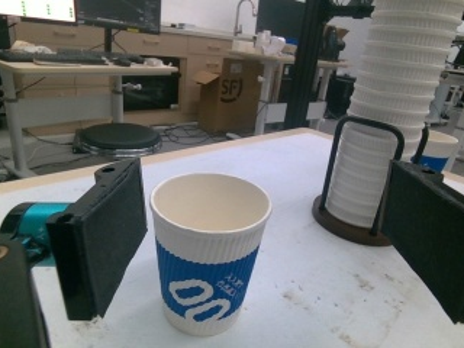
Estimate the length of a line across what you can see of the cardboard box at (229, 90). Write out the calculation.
True size ≈ 62.4 cm
Endpoints: (227, 58), (232, 130)
Size in the image = √((232 − 227)² + (130 − 58)²) = 72 px
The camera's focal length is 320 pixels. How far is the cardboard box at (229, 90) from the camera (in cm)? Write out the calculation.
Depth = focal length × true size ÷ size in the image = 320 × 62.4 ÷ 72 = 277.3 cm
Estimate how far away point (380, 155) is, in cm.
31.5
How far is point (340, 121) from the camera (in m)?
0.334
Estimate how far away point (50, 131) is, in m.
2.221
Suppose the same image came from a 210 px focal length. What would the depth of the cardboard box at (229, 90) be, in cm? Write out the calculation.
Depth = focal length × true size ÷ size in the image = 210 × 62.4 ÷ 72 = 182.0 cm
